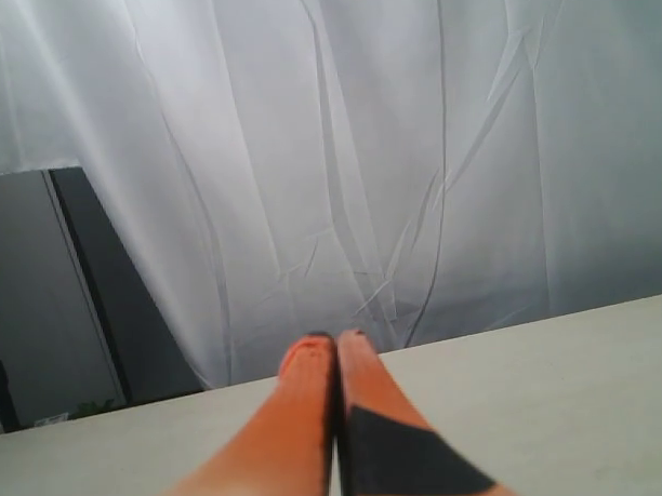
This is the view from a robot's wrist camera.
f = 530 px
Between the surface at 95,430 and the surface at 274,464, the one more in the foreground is the surface at 274,464.
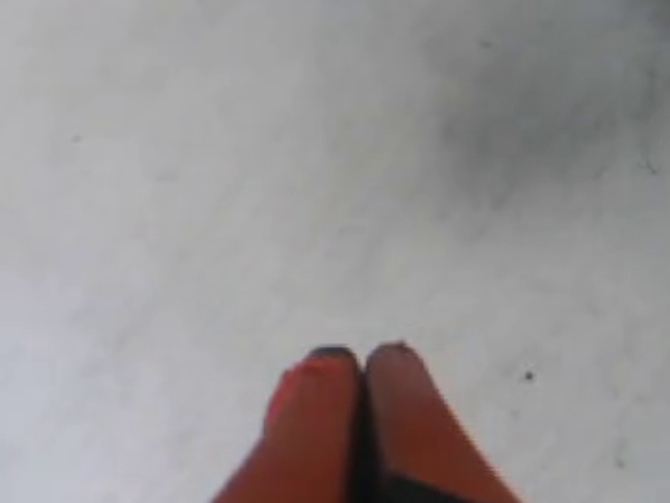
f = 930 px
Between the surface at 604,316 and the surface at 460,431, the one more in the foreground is the surface at 460,431.
